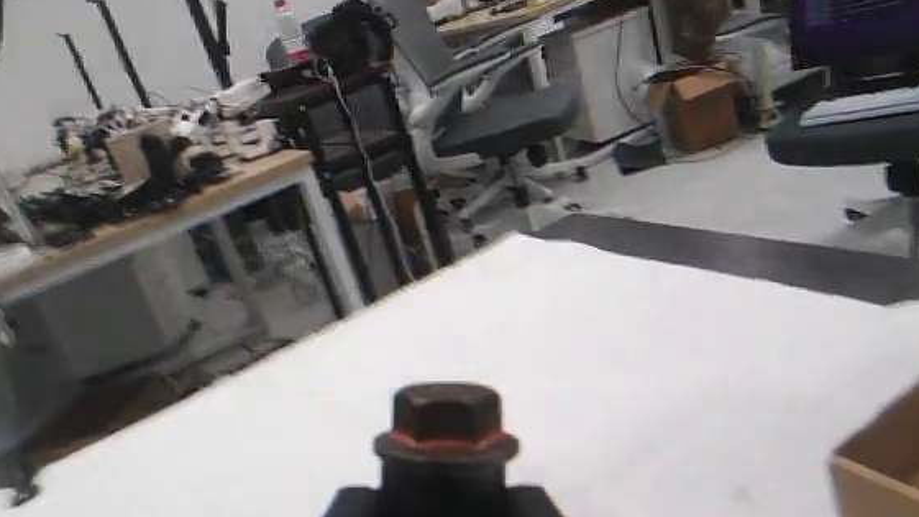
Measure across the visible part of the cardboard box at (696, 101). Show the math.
Physical size ≈ 28.5 cm
Edge pixels: (689, 77), (709, 146)
Apparent size = √((709 − 689)² + (146 − 77)²) = 72 px
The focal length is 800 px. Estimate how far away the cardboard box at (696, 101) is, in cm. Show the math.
Distance = focal length × physical size ÷ apparent size = 800 × 28.5 ÷ 72 = 316.7 cm
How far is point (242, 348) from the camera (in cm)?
284.3
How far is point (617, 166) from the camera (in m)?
3.405
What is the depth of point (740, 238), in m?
0.672
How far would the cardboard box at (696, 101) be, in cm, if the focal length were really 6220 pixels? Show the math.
Distance = focal length × physical size ÷ apparent size = 6220 × 28.5 ÷ 72 = 2462.1 cm
